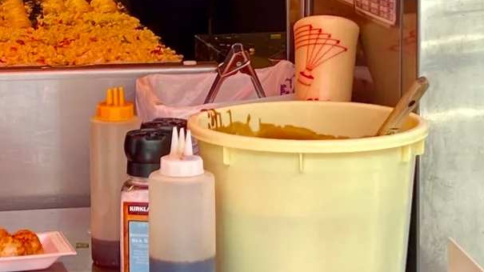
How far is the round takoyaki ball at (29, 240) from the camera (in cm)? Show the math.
Opposite edges: (21, 229), (33, 254)
Physical size ≈ 3.8 cm
Apparent size = √((33 − 21)² + (254 − 229)²) = 28 px
Focal length ≈ 1040 px
Depth = focal length × physical size / apparent size = 1040 × 3.8 / 28 = 141.1 cm
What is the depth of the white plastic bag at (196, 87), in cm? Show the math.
Opposite edges: (135, 99), (293, 82)
Physical size ≈ 27.6 cm
Apparent size = √((293 − 135)² + (99 − 82)²) = 159 px
Depth = focal length × physical size / apparent size = 1040 × 27.6 / 159 = 180.5 cm
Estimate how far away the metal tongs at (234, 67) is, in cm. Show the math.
Opposite edges: (205, 96), (265, 96)
Physical size ≈ 9.7 cm
Apparent size = 265 − 205 = 60 px
Depth = focal length × physical size / apparent size = 1040 × 9.7 / 60 = 168.1 cm
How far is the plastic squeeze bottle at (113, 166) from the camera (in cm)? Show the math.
Opposite edges: (117, 86), (110, 267)
Physical size ≈ 24.7 cm
Apparent size = √((117 − 110)² + (267 − 86)²) = 181 px
Depth = focal length × physical size / apparent size = 1040 × 24.7 / 181 = 141.9 cm
